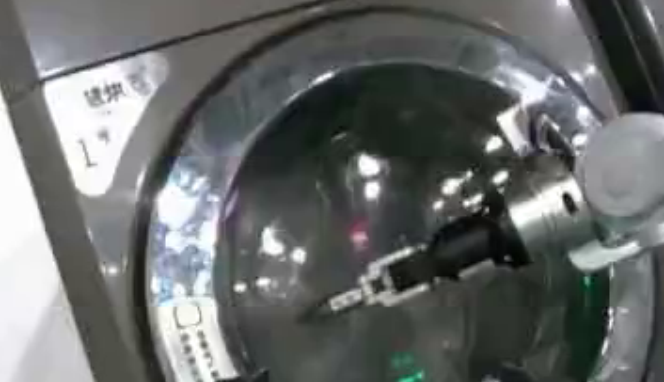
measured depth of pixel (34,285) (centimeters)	132.7
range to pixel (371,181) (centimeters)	67.7
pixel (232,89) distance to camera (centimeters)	63.0
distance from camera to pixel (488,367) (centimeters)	64.0
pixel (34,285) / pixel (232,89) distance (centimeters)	92.4
